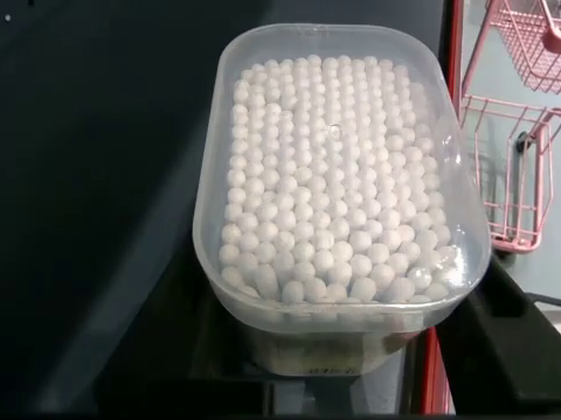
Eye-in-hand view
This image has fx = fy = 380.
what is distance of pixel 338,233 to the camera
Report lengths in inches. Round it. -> That's 3 inches.
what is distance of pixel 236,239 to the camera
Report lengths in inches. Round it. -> That's 3 inches.
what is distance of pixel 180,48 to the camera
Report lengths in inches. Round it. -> That's 10 inches.
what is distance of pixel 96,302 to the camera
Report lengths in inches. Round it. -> That's 7 inches.
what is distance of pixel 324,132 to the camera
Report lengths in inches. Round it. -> That's 4 inches.
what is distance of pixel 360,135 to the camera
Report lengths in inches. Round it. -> That's 4 inches.
